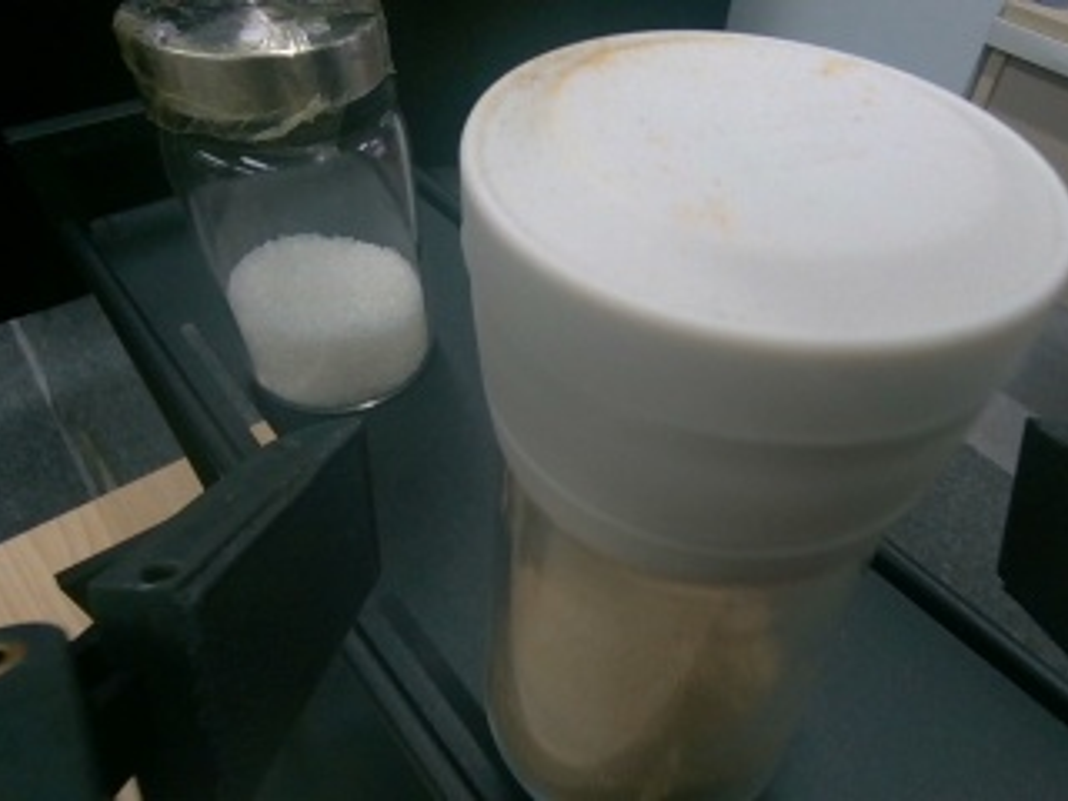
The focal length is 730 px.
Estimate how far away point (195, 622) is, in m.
0.06
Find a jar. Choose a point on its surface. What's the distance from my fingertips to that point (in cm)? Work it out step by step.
Where the fingertips would meet: pixel (683, 442), depth ~ 11.2 cm
Jar: pixel (265, 85), depth ~ 15.0 cm
Forward = object depth - fingertip depth = 15.0 - 11.2 = 3.8 cm
Right of the fingertips ~ -8.4 cm
Down from the fingertips ~ -7.2 cm
Total distance = sqrt(forward**2 + right**2 + down**2) = sqrt(3.8**2 + (-8.4)**2 + (-7.2)**2) = 11.7 cm
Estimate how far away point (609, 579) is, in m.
0.08
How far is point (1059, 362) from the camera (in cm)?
166.7
